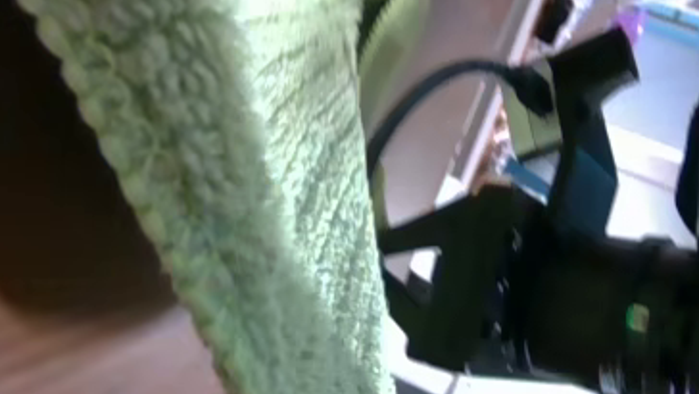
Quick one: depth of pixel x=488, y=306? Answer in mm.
around 202 millimetres
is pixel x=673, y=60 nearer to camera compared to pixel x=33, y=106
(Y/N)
N
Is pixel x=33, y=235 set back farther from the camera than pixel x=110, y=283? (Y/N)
N
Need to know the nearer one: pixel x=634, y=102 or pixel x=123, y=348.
pixel x=123, y=348
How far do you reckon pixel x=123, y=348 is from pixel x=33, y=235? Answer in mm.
around 72 millimetres
